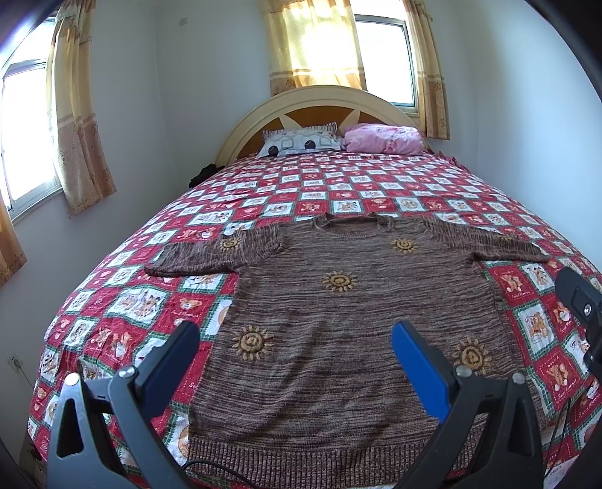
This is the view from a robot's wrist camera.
Question: I'm trying to tell which is farther from the camera, the point at x=362, y=189 or the point at x=250, y=266.
Answer: My answer is the point at x=362, y=189.

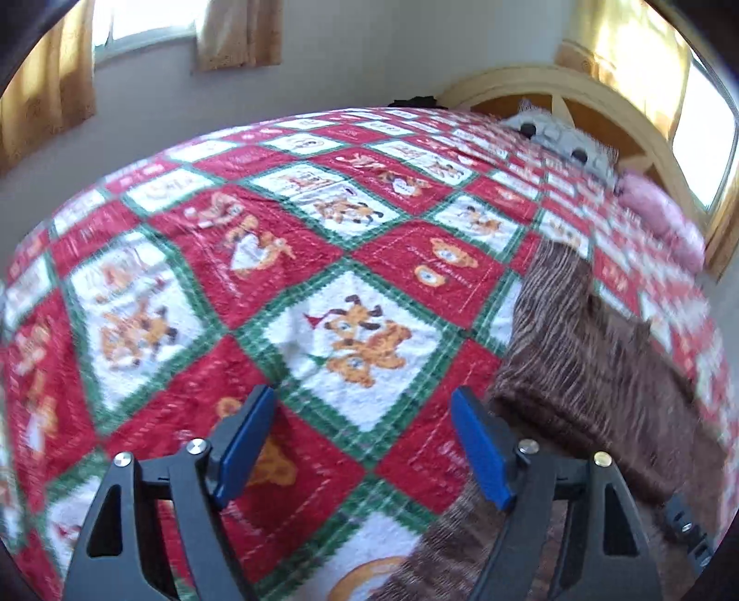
Question: I'm trying to tell which is farther from the camera, the point at x=214, y=483 or the point at x=137, y=252.
Answer: My answer is the point at x=137, y=252.

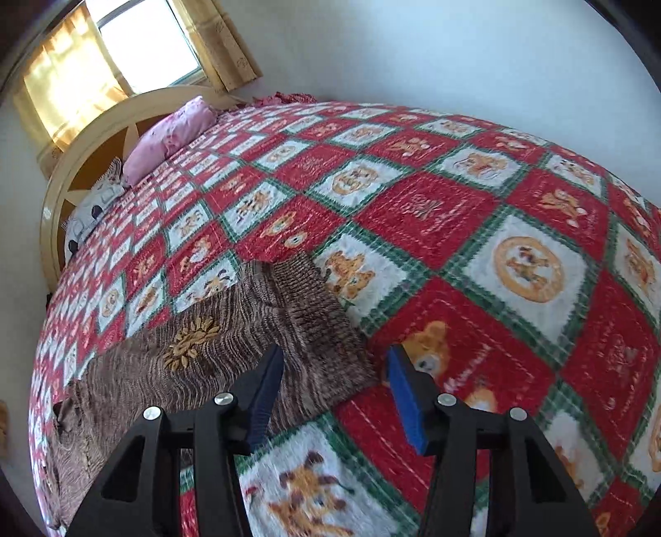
Question: I'm trying to tell which is farther from the camera, the point at x=485, y=382 or the point at x=149, y=203.
Answer: My answer is the point at x=149, y=203.

